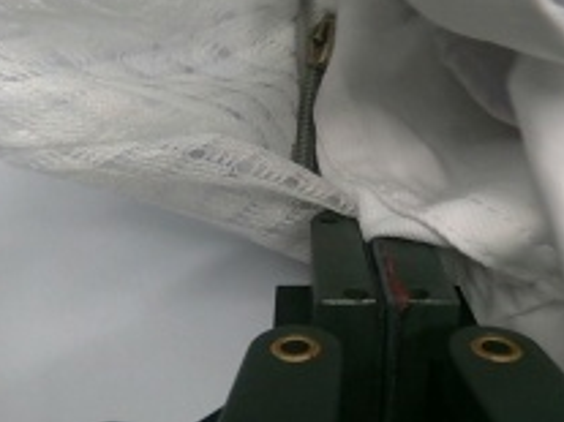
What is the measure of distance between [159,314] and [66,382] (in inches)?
0.86

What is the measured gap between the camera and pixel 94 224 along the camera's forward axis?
0.407 ft

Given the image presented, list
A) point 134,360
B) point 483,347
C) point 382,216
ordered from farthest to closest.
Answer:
point 134,360 → point 382,216 → point 483,347

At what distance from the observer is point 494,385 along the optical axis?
0.063 meters

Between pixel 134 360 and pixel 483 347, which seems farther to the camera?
pixel 134 360

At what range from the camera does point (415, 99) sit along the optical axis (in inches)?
4.04

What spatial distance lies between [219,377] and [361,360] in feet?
0.151

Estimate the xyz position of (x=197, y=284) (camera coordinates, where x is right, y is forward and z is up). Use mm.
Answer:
(-17, 120, -15)

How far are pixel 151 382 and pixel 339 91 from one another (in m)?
0.066

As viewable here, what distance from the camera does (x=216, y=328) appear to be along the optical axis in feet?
0.386

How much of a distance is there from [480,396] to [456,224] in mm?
38

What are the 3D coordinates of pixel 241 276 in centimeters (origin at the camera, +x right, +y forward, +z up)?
(-0.8, 11.1, -1.2)

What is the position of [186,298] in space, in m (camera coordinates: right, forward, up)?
(-0.019, 0.120, -0.018)

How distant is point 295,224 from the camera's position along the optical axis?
10.0cm

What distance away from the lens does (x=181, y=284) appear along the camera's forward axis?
0.395ft

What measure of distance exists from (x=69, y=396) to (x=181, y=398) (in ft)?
0.072

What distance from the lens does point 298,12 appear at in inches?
4.53

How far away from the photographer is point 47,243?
0.124 metres

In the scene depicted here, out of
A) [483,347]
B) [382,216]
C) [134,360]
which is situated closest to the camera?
[483,347]

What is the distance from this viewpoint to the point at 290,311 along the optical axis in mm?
87

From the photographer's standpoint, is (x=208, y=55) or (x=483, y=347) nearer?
(x=483, y=347)

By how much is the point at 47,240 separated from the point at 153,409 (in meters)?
0.042

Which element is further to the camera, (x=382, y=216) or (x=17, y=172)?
(x=17, y=172)
